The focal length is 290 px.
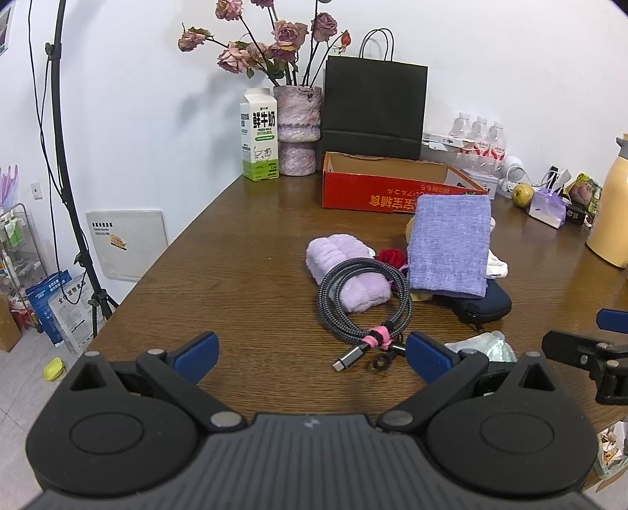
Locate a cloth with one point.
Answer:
[450, 244]

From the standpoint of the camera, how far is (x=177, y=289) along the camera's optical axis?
0.313m

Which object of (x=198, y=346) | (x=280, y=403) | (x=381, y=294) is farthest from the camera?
(x=381, y=294)

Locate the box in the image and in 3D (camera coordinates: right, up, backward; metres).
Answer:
(392, 186), at (0.142, 0.133, -0.495)

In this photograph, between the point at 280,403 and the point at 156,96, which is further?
the point at 156,96

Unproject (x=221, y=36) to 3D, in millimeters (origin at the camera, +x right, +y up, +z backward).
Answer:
(-265, 655, -632)

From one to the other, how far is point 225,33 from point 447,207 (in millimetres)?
787

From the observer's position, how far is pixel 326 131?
0.672 metres

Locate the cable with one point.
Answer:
(331, 308)

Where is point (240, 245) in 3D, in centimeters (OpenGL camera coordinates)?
(-10.3, 2.3, -40.7)

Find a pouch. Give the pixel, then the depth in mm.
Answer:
[481,302], 266 mm

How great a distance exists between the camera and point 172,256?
1.236 feet

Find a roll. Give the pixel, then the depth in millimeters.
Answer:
[345,270], 287 millimeters

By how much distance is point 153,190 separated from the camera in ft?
2.950

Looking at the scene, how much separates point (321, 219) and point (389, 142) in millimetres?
336

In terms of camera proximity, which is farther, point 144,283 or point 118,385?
point 144,283

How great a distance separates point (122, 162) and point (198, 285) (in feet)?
2.796

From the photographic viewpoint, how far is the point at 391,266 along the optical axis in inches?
11.15

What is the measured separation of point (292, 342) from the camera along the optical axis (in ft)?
0.835

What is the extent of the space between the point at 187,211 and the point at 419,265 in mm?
855

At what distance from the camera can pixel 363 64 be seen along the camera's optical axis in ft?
1.906

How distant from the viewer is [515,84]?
0.613 metres
